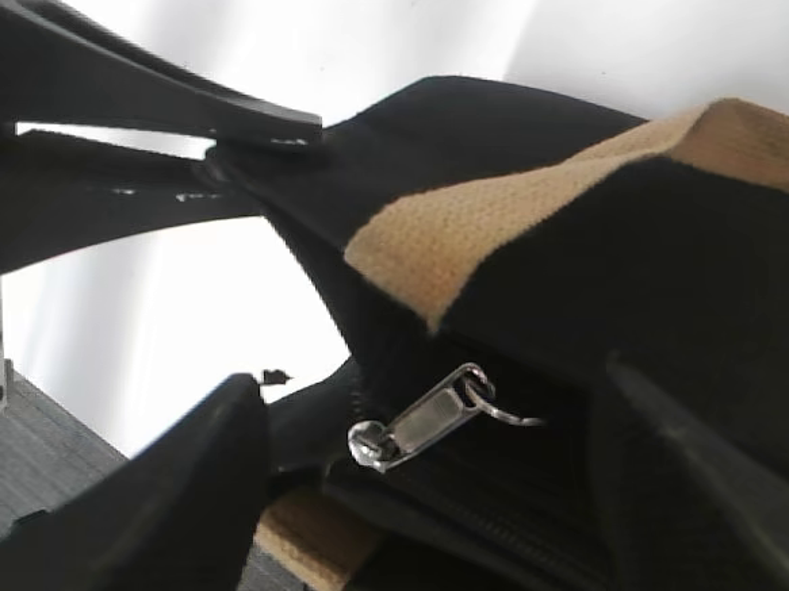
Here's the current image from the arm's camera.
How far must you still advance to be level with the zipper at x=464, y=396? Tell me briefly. Looking down the gripper's axis, the fingertips are behind the zipper at x=464, y=396 by 12 millimetres.
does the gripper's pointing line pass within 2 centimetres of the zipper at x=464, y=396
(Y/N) Y
